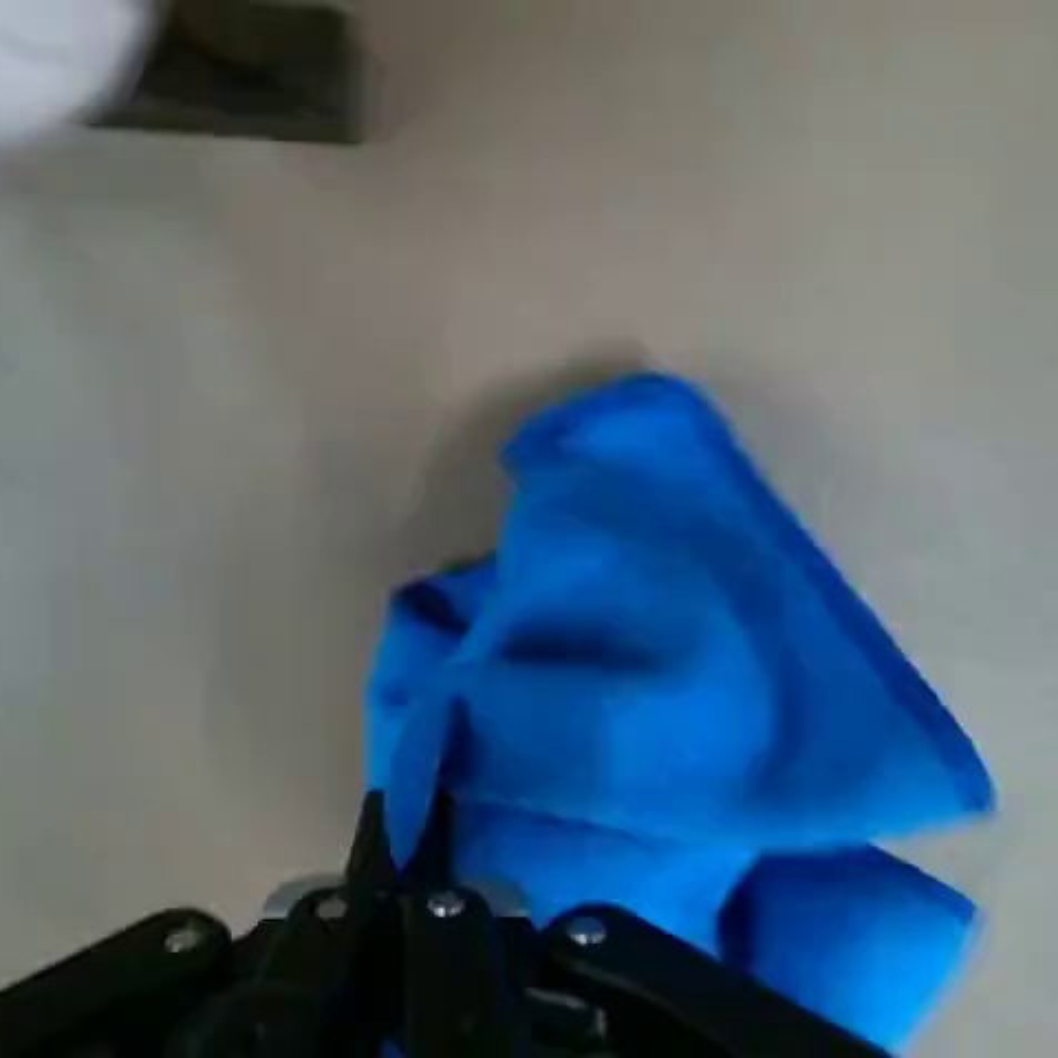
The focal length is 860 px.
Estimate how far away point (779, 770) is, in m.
0.158
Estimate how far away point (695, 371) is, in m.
0.185
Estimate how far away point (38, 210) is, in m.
0.187
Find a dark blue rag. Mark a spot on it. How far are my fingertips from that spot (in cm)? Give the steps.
Where the fingertips would meet: pixel (416, 831), depth ≈ 15.6 cm
Dark blue rag: pixel (668, 721), depth ≈ 15.5 cm
Forward = object depth - fingertip depth = 15.5 - 15.6 = -0.1 cm
Right of the fingertips ≈ 4.6 cm
Down from the fingertips ≈ -2.0 cm
Distance = √(forward² + right² + down²) = √((-0.1)² + 4.6² + (-2.0)²) = 5.0 cm
